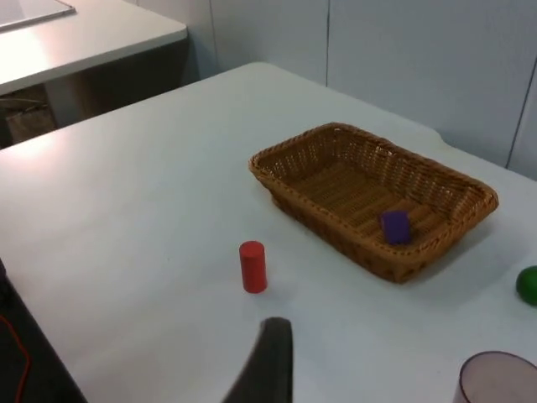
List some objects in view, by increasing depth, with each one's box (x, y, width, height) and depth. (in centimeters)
clear plastic cup: [454, 351, 83, 52], 42.5 cm
green ball: [516, 266, 21, 40], 57.0 cm
red cylinder: [239, 241, 28, 53], 57.5 cm
purple block: [381, 211, 30, 34], 64.7 cm
brown wicker basket: [249, 123, 249, 160], 77.6 cm

